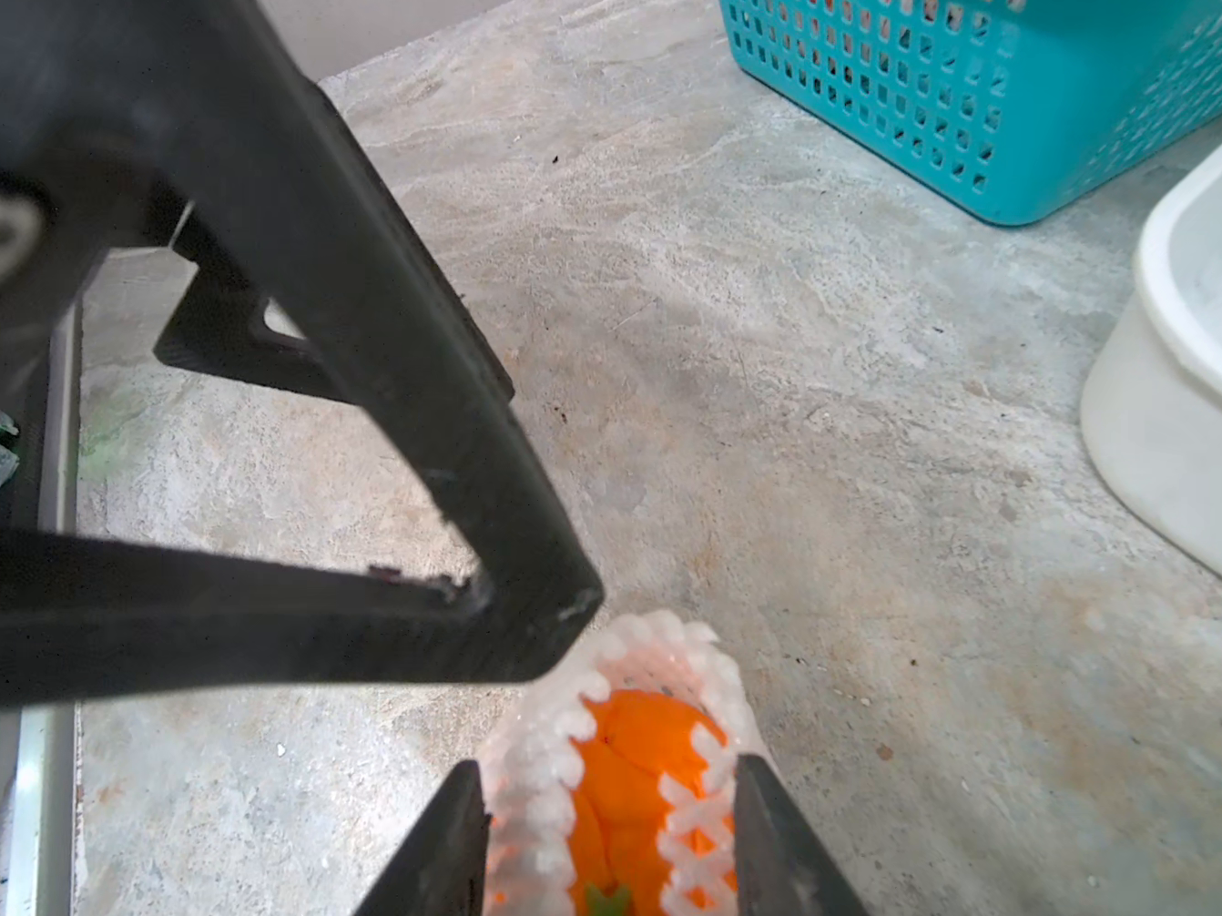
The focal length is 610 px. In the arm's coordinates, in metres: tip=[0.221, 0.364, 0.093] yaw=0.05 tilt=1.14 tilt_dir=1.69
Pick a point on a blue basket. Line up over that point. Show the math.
Blue basket: pixel (1013, 51)
Spot straight below the gripper: (612, 798)
Error right in the image ≈ 0.133 m
Error up in the image ≈ 0.193 m
Image right, in the arm's axes = (cos(yaw), sin(yaw)) = (cos(0.05), sin(0.05)) = (0.999, 0.050)
Image up, in the arm's axes = (-sin(yaw), cos(yaw)) = (-0.050, 0.999)
Move = error right * image right + error up * image up = 0.133 * (0.999, 0.050) + 0.193 * (-0.050, 0.999) = (0.123, 0.199) m
Target = tip + move = (0.221, 0.364) + (0.123, 0.199) = (0.344, 0.563) m
Length of the move = sqrt(0.123^2 + 0.199^2) = 0.234 m
Already lined up (within 0.02 m)? 0.234 >= 0.02, so no
